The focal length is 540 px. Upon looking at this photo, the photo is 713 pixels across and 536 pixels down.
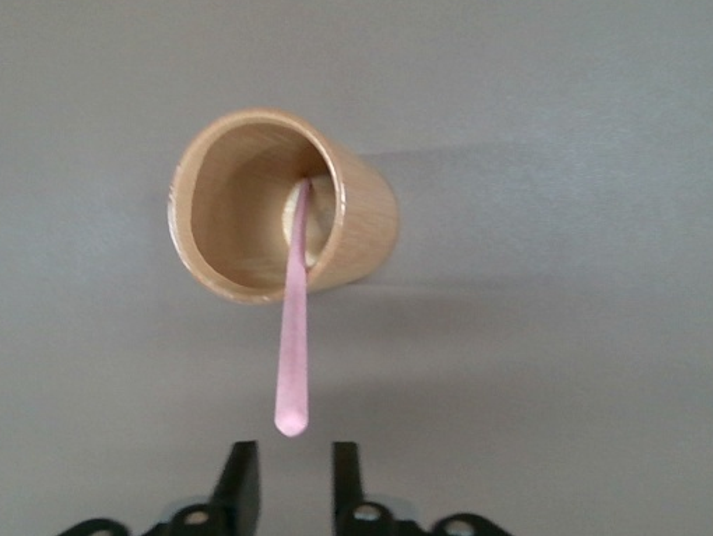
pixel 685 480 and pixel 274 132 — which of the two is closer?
pixel 274 132

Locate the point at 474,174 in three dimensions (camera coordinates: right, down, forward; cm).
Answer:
(7.1, -5.6, 33.0)

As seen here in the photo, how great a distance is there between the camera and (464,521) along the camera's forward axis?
4.38 inches

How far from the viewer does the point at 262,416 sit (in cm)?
37.1

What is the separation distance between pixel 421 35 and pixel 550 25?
0.241ft

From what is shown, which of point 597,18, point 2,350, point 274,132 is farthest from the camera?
point 2,350

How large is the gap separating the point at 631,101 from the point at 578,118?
0.028 m

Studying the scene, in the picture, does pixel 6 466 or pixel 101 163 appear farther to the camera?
pixel 6 466

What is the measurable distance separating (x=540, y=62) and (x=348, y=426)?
253 millimetres

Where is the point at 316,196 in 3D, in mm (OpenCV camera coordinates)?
(-26, -45, 346)

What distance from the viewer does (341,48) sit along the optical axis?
34.5 cm

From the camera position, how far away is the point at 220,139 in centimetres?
23.4

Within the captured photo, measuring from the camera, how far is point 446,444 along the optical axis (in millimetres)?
343

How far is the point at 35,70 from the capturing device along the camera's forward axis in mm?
400

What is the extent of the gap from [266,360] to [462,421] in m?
0.135

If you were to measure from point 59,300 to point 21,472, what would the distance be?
151mm

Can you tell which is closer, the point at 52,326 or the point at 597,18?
the point at 597,18

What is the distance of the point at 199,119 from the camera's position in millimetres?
370

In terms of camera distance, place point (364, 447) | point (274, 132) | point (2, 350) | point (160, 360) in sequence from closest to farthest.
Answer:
point (274, 132) < point (364, 447) < point (160, 360) < point (2, 350)

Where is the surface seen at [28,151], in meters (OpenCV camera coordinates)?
(-0.254, -0.090, 0.405)

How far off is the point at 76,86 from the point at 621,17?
36.6cm

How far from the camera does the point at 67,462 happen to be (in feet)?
1.355

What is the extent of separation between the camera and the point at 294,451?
0.367m
